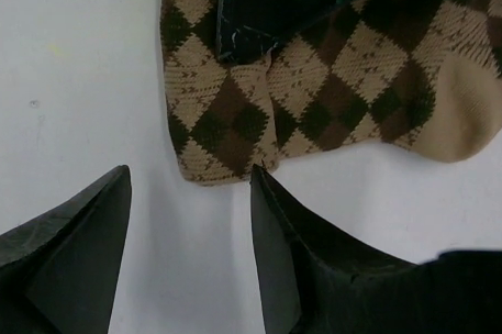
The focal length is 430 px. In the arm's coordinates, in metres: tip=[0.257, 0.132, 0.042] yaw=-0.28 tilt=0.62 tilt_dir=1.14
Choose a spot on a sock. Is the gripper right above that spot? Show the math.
Sock: at (338, 93)
Spot straight below the gripper: (186, 160)
Error right in the image ≈ 0.061 m
Error up in the image ≈ 0.023 m
Image right, in the arm's axes = (cos(yaw), sin(yaw)) = (cos(-0.28), sin(-0.28)) = (0.961, -0.276)
Image up, in the arm's axes = (-sin(yaw), cos(yaw)) = (0.276, 0.961)
Move = error right × image right + error up × image up = 0.061 × (0.961, -0.276) + 0.023 × (0.276, 0.961) = (0.065, 0.005) m
Goal = tip + move = (0.257, 0.132) + (0.065, 0.005) = (0.322, 0.137) m
Length of the move = √(0.065² + 0.005²) = 0.065 m
Lined up (within 0.02 m)? 0.065 ≥ 0.02, so no
